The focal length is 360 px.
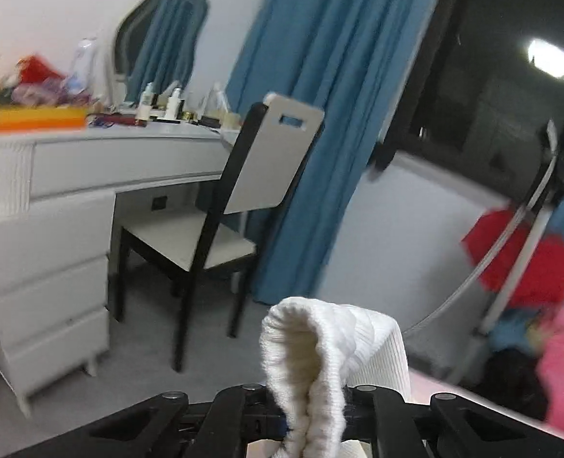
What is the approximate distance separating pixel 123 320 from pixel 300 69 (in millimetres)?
1415

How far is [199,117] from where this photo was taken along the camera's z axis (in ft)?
4.787

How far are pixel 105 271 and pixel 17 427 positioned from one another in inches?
23.43

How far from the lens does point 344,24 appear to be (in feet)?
4.971

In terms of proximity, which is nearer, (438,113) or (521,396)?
(521,396)

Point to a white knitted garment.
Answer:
(330, 358)

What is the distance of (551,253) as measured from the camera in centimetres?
97.5

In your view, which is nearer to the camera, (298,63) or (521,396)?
(521,396)

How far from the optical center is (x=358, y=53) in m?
1.488

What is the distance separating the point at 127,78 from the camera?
4.192ft

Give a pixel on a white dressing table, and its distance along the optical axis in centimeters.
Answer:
(63, 179), 72.9 centimeters

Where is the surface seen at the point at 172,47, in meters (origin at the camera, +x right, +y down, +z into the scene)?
(-0.473, -0.793, 1.371)

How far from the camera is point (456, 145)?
1510 millimetres

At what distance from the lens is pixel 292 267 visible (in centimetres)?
179.0

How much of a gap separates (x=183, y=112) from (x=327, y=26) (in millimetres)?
788

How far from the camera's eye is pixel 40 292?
764 millimetres

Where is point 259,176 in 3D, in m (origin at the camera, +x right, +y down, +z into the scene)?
(-0.070, -0.167, 1.129)

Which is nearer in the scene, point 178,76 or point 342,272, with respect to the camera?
point 178,76

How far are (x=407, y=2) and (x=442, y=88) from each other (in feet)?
1.498
